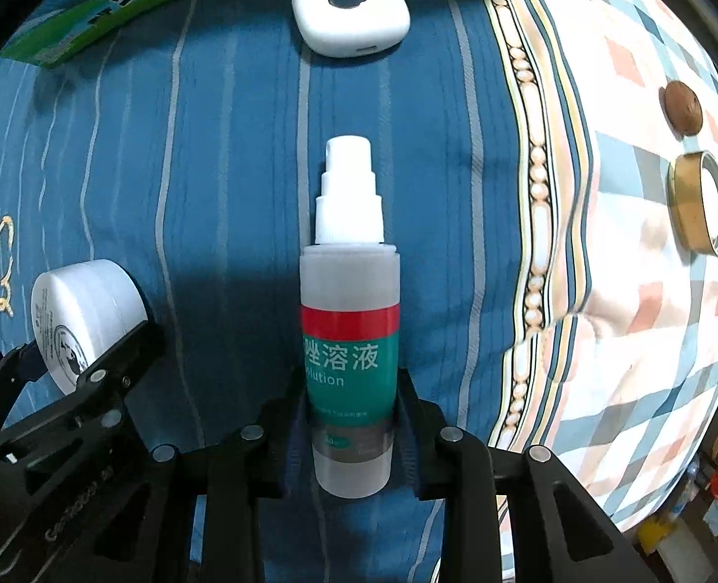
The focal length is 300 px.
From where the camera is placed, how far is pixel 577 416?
0.433 ft

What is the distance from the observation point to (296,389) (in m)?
0.099

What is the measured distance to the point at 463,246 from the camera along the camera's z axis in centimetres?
11.8

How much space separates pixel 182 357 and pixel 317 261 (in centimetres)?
10.3

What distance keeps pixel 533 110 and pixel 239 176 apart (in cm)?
13.8

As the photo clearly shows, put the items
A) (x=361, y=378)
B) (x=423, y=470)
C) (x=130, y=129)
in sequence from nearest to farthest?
(x=423, y=470) < (x=361, y=378) < (x=130, y=129)

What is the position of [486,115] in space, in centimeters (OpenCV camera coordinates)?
(5.6, -7.7, 10.5)

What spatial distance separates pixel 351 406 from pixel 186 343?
0.097 metres

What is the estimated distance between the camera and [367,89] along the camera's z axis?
0.350 ft

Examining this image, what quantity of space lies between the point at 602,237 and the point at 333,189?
133 millimetres

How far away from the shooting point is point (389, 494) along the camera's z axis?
0.146 metres

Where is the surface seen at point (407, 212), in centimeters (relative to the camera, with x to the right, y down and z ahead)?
(2.0, -3.2, 11.7)

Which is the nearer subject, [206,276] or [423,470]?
[423,470]

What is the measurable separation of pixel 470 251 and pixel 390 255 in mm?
46

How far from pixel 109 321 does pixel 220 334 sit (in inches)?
2.19

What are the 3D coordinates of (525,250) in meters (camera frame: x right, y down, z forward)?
(0.073, -0.018, 0.115)

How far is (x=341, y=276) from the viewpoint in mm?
86

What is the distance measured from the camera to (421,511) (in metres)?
0.149

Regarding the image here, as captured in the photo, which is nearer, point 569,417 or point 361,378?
point 361,378

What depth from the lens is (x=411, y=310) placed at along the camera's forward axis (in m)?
0.124

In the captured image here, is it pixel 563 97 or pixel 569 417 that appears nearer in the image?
pixel 563 97

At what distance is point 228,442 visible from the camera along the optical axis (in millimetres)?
68

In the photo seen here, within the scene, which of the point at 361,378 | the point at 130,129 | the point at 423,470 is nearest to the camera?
the point at 423,470
